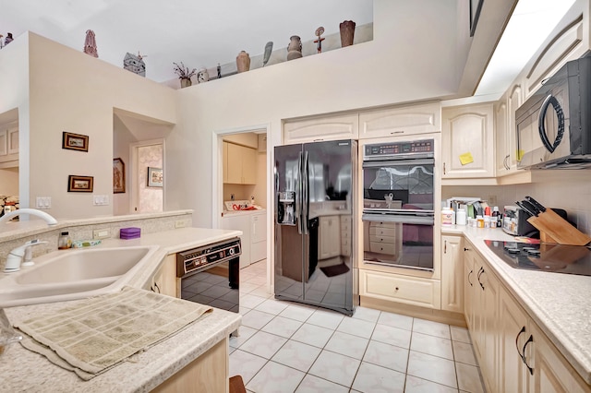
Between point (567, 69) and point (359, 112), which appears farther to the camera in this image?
point (359, 112)

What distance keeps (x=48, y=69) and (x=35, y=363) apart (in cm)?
323

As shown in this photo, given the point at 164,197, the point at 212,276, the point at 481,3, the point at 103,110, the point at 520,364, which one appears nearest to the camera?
the point at 520,364

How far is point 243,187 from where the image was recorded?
5340mm

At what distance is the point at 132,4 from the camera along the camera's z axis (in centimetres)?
271

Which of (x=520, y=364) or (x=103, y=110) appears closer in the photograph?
(x=520, y=364)

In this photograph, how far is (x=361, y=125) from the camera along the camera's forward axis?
2684 millimetres

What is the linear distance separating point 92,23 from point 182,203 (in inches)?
92.4

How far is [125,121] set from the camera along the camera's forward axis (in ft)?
14.6

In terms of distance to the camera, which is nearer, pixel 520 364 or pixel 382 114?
pixel 520 364

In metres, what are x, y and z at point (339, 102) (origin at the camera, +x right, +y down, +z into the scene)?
(0.46, -0.98, 2.71)

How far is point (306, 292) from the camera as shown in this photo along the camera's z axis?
8.95ft

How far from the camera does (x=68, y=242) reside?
5.35ft

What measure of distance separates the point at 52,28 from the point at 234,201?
3.32m

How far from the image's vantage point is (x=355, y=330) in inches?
89.6

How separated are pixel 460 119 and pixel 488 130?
27 cm

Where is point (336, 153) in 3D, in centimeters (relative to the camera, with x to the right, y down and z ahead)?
(40, -42, 253)

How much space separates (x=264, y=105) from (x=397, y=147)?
1605 mm

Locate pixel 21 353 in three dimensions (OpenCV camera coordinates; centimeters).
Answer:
(-59, 34, 56)

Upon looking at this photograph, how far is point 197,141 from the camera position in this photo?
11.8 feet

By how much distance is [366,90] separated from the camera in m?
2.61

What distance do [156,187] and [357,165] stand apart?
12.9ft

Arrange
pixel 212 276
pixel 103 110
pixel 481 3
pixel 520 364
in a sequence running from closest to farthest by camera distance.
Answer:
pixel 520 364
pixel 481 3
pixel 212 276
pixel 103 110
